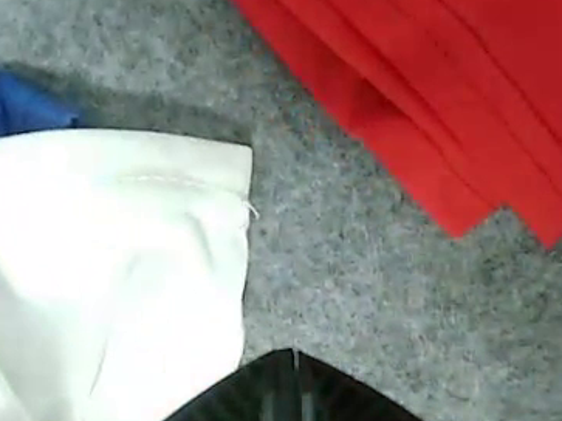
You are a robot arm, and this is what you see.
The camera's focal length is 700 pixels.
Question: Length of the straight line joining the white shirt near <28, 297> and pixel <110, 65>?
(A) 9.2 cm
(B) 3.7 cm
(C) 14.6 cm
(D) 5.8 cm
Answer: (D) 5.8 cm

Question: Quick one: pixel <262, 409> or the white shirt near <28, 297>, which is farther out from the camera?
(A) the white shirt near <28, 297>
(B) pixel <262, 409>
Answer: (A) the white shirt near <28, 297>

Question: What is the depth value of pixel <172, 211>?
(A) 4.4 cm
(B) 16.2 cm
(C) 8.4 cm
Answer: (B) 16.2 cm

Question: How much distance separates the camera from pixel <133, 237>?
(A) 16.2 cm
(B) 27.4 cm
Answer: (A) 16.2 cm

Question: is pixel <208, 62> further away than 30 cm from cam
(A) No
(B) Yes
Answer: (A) No

